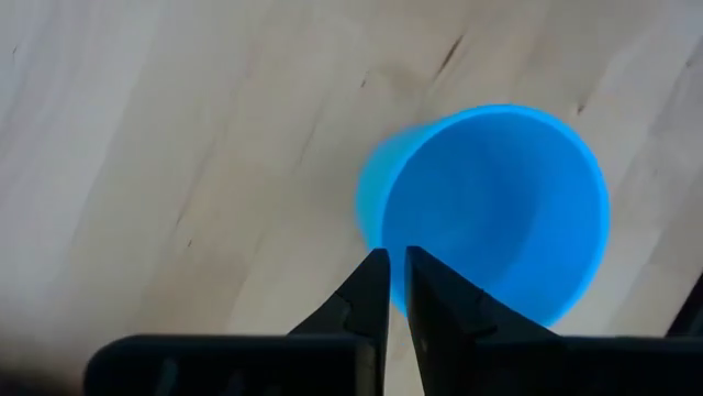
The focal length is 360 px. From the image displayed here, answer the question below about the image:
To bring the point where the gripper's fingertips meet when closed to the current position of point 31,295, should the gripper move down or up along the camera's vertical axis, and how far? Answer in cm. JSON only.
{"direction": "down", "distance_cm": 3.2}

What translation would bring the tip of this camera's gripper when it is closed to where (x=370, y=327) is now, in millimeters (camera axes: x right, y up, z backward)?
(-7, -2, 50)

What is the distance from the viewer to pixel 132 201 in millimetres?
191

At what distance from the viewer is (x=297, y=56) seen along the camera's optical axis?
0.191 metres

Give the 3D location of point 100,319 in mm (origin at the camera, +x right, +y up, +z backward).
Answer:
(-143, -66, -198)

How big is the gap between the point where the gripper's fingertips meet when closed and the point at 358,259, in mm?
105

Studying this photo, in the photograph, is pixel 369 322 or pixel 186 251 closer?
pixel 369 322

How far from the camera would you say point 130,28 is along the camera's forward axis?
0.178 m

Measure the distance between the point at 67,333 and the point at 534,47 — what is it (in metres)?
0.314

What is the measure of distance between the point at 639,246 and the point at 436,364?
25.4 cm

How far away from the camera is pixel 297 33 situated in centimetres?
18.9

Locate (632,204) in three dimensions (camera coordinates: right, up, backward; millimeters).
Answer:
(185, -1, -235)

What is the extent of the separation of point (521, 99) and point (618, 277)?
0.144m

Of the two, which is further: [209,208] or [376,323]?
[209,208]

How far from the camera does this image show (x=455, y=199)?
0.211 m

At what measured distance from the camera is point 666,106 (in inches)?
8.93

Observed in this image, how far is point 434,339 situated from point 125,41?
0.203 metres

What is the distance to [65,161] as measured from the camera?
18.3cm

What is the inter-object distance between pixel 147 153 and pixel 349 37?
125 mm

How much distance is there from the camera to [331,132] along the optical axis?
0.654 feet

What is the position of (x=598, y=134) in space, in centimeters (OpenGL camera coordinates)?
(15.4, 4.3, -22.3)

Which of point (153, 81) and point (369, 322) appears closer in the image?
point (369, 322)

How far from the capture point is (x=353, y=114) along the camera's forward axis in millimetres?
200

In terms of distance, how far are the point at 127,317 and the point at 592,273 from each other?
0.233 metres

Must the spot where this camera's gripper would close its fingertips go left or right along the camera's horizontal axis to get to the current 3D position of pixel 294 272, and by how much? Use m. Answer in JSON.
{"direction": "left", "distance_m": 0.045}
